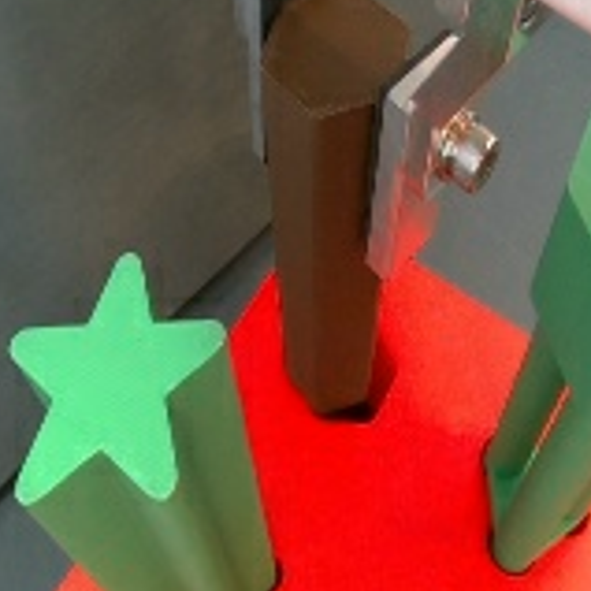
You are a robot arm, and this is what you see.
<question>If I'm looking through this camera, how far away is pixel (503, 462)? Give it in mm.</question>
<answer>168mm</answer>
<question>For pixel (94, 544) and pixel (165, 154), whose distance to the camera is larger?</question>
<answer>pixel (165, 154)</answer>
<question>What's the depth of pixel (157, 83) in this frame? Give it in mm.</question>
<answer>262mm</answer>
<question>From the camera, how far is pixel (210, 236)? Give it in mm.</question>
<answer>277mm</answer>
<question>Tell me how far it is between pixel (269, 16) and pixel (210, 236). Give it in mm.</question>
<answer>152mm</answer>
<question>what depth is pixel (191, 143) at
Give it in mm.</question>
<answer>271mm</answer>
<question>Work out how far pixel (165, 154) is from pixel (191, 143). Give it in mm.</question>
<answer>13mm</answer>
